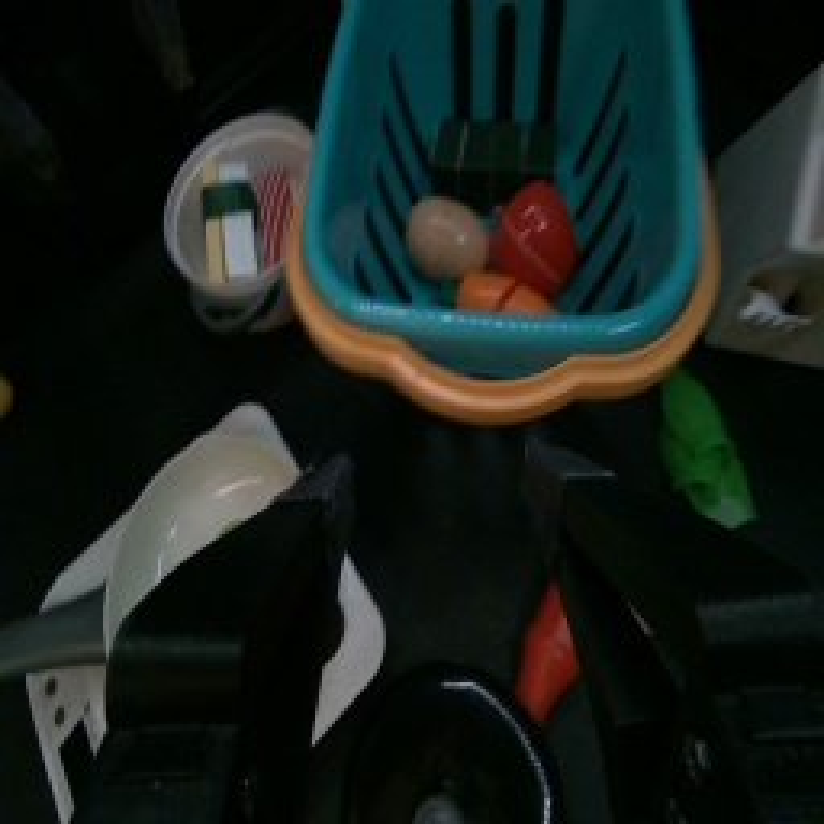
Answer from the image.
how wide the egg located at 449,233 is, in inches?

Approx. 2.0 in

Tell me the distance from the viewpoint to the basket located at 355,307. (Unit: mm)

Approx. 202 mm

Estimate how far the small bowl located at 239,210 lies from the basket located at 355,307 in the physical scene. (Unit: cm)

Approx. 17.7 cm

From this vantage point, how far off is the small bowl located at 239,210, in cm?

Approx. 33.6 cm

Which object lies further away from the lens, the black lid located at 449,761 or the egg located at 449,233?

The egg

